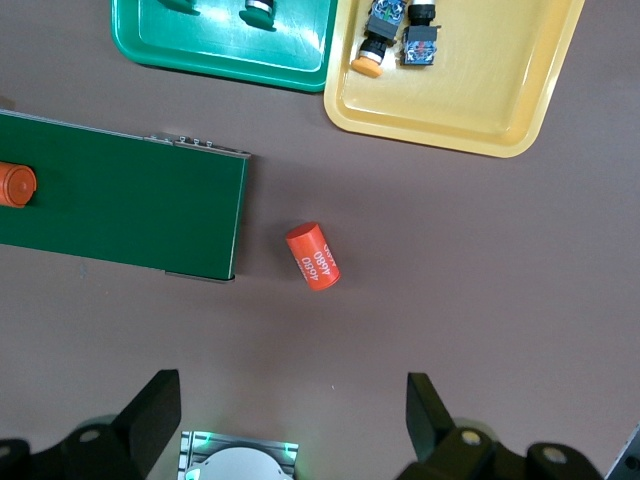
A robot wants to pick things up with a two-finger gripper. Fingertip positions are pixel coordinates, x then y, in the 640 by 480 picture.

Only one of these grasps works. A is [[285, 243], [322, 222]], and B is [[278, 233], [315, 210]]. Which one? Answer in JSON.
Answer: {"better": "A", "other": "slips"}

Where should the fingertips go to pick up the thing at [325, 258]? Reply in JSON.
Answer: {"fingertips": [[292, 262], [336, 243]]}

